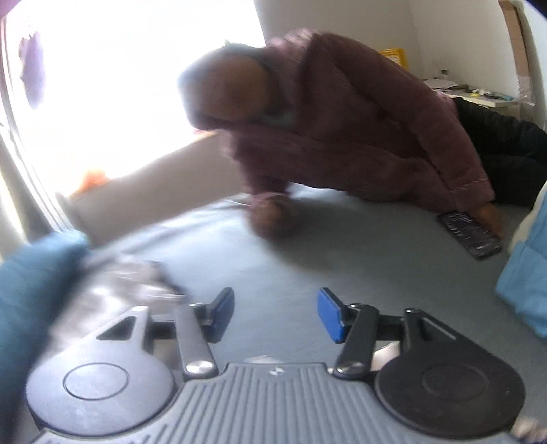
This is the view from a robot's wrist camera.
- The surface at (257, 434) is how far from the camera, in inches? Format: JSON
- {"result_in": 1.6}
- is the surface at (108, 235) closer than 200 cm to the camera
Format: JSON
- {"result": true}
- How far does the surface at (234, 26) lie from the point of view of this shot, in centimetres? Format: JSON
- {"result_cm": 120.0}
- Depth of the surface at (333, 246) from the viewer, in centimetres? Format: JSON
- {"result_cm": 49.1}
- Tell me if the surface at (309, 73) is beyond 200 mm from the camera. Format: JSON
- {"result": true}
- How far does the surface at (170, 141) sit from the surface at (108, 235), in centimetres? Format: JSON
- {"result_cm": 69.8}
